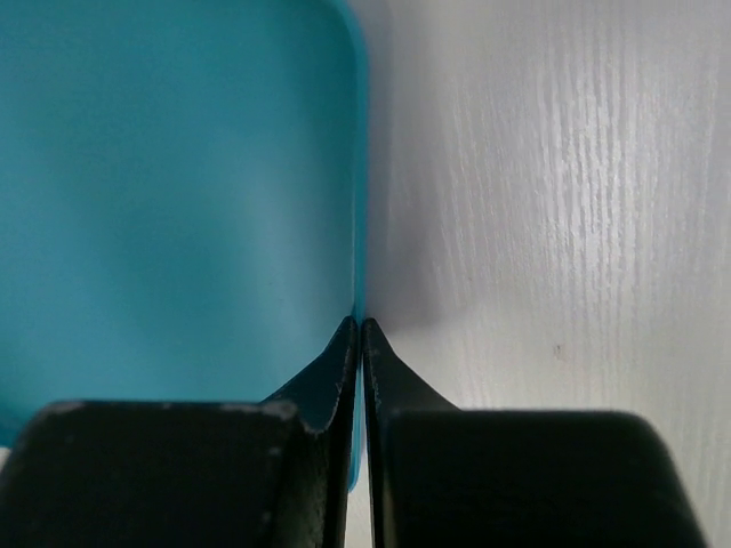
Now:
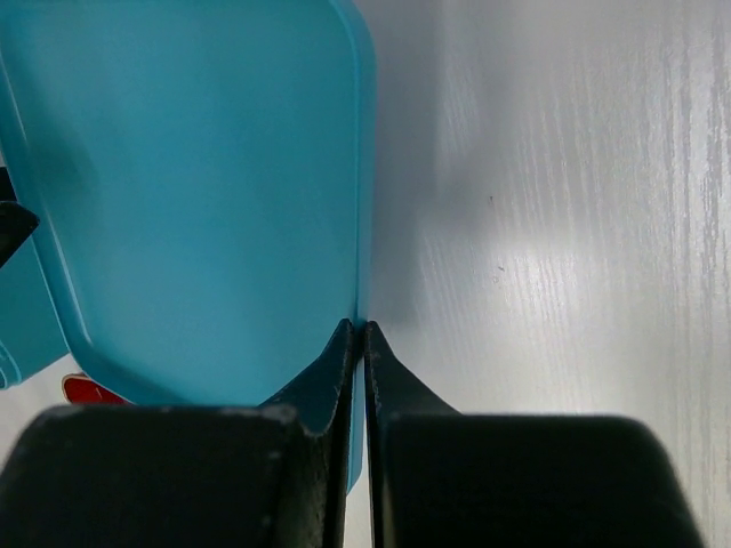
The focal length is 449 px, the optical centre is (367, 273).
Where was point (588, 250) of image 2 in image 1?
[664, 404]
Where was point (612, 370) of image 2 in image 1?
hidden
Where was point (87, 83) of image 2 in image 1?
out of view
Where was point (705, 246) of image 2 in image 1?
out of view
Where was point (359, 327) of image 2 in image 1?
on the gripper
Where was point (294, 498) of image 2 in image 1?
on the gripper
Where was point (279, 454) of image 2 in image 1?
on the gripper
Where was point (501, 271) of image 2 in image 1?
hidden
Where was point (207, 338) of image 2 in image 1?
hidden
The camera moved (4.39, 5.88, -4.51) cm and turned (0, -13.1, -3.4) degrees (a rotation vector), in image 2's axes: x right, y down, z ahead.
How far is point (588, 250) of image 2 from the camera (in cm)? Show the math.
Match in image 1: (664, 404)
Lens distortion: small
Corrected for the turn = (664, 404) rotated by (0, 13.1, 3.4) degrees = (830, 456)
Disparity in x = 830 - 588 = 242 px
Pixels from centre = 830 - 367 = 463 px
Depth = (focal length * move right - pixels from centre * move ahead) / disparity = (449 * 4.39 - 463 * (-4.51)) / 242 = (1971.11 - (-2088.13)) / 242 = 4059.24 / 242 = 16.8 cm
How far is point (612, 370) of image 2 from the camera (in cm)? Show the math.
Match in image 1: hidden, so can't triangulate
Depth by eye ≈ 18.5 cm
